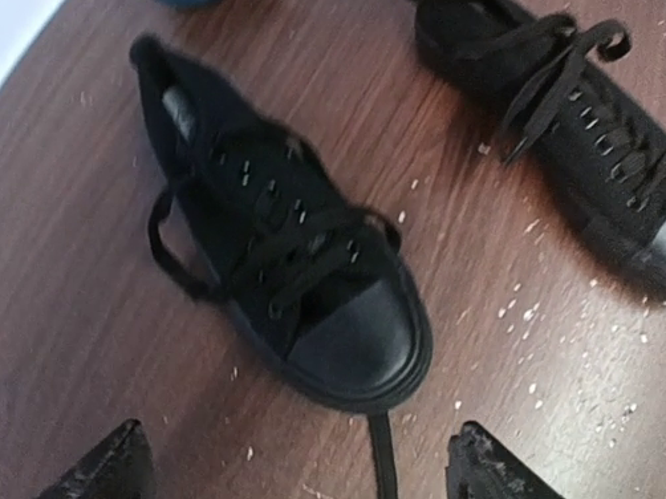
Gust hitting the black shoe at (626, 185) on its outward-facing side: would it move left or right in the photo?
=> left
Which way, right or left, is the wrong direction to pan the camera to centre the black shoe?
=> left
